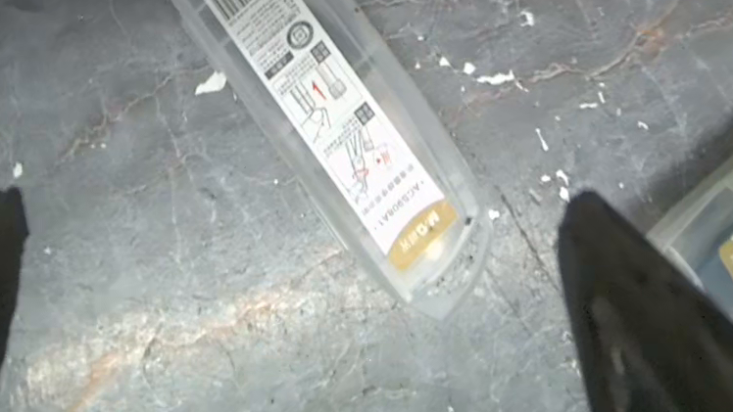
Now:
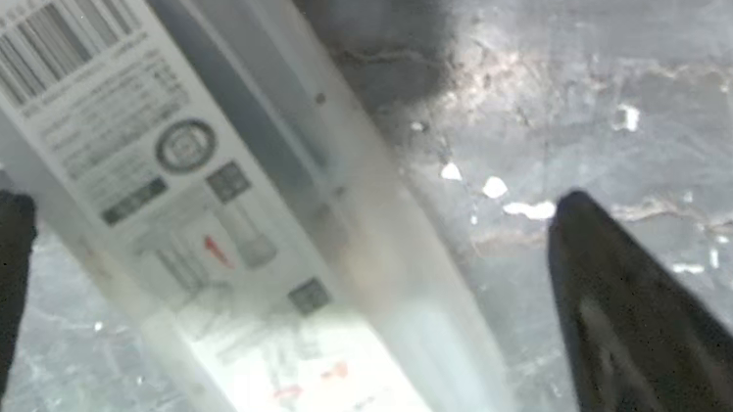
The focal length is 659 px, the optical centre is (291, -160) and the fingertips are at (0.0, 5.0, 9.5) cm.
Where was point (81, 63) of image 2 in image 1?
out of view
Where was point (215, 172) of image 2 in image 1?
[314, 47]
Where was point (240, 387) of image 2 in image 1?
[336, 170]
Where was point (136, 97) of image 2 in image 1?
[276, 12]
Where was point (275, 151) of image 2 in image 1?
[339, 35]
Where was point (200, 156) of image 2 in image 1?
[306, 39]
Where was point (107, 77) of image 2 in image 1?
[264, 3]
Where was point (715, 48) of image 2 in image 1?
out of view
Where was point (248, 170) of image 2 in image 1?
[328, 45]
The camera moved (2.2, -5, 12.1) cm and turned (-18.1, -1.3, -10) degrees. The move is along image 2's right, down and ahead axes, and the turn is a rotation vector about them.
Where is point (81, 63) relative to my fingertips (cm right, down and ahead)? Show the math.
Same point in image 1: out of view, so can't triangulate
Depth ≈ 8.8 cm
Right of the camera ≈ -2.8 cm
Down from the camera ≈ 2.8 cm
From the fingertips = (right, down, depth) - fingertips = (-2.8, 2.8, 8.8) - (0.0, 5.0, 9.5) = (-2.8, -2.2, -0.7) cm
If I closed now, would that point be between the fingertips? no
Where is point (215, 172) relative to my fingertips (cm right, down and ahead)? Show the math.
Same point in image 1: (314, 47)
Lens distortion: small
Corrected for the turn = (314, 47) rotated by (18.1, 1.3, 10) degrees = (311, -164)
Parallax in y = -164 - 172 = -336 px
Pixels from centre = -164 - (-160) = -4 px
Depth = (focal length · move down - pixels from centre · move ahead) / parallax = (659 · (-5) - (-4) · 12.1) / (-336) = (-3295 - (-48.4)) / (-336) = -3246.6 / (-336) = 9.7 cm
Right of the camera ≈ -1.1 cm
Down from the camera ≈ 4.6 cm
From the fingertips = (right, down, depth) - fingertips = (-1.1, 4.6, 9.7) - (0.0, 5.0, 9.5) = (-1.1, -0.4, 0.2) cm
If I closed now, would that point be between the fingertips? yes
